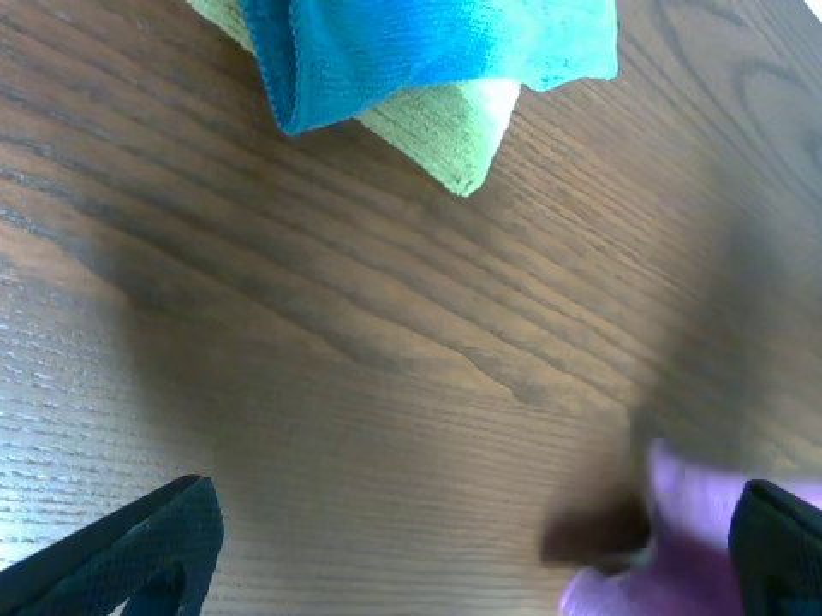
Q1. How far left/right must the TCP travel to sit in line with the blue cloth at column 346, row 50? Tell me briefly.
A1. 3.4 cm left.

Q2. Question for the scene: gripper goes 5 cm ahead in its facing direction — is the blue cloth at column 346, row 50 still beyond it? Answer yes or no.
A2. yes

